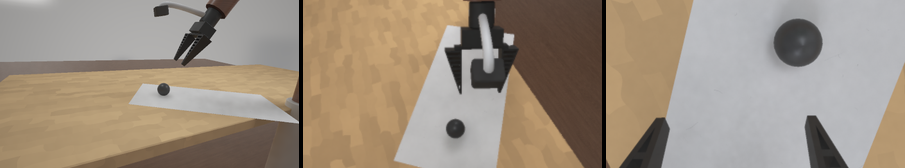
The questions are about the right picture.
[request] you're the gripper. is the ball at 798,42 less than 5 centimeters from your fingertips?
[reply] no
